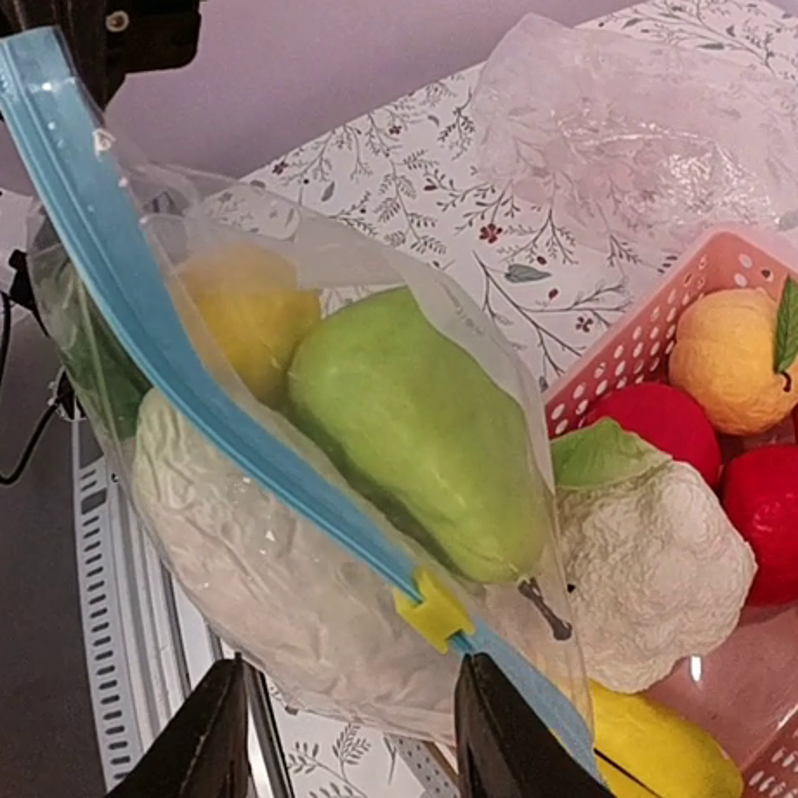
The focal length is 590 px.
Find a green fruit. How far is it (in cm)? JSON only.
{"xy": [418, 429], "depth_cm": 13.4}
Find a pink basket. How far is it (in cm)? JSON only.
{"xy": [793, 694], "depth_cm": 20.4}
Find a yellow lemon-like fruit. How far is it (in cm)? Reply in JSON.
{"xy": [724, 356], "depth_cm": 24.0}
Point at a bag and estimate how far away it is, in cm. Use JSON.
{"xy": [254, 330], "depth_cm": 14.5}
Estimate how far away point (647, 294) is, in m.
0.262
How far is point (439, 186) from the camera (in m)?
0.473
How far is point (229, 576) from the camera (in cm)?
12.6
